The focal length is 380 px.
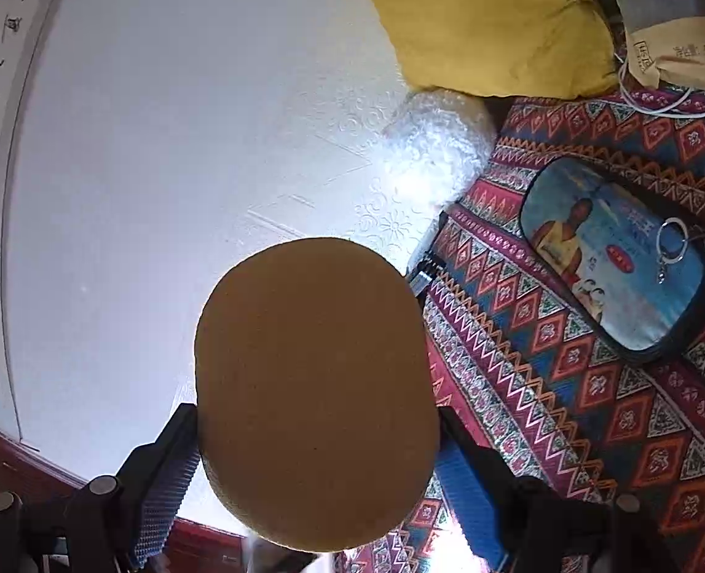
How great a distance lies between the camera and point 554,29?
0.289 meters

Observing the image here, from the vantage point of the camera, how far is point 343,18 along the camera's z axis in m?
0.486

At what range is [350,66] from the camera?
1.717 feet

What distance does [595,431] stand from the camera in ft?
0.680

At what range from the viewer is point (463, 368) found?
0.378 meters

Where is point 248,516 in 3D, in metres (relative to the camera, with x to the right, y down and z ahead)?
(-0.027, 0.062, 0.086)

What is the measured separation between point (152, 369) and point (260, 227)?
15.77 inches

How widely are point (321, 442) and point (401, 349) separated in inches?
1.28

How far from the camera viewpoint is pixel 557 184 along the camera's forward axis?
29.4cm

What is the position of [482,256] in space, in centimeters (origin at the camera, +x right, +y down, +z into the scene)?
(15.4, -3.7, 42.8)

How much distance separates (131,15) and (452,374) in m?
0.726

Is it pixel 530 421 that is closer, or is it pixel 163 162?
pixel 530 421

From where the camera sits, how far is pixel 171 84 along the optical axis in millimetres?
501

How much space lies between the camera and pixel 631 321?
19.5 centimetres

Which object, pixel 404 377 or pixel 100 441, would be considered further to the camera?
pixel 100 441

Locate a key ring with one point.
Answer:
(662,255)

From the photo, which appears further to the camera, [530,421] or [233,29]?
[233,29]

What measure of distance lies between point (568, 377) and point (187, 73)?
0.640 m

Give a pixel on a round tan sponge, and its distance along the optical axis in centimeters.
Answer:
(317, 391), 9.4 centimeters
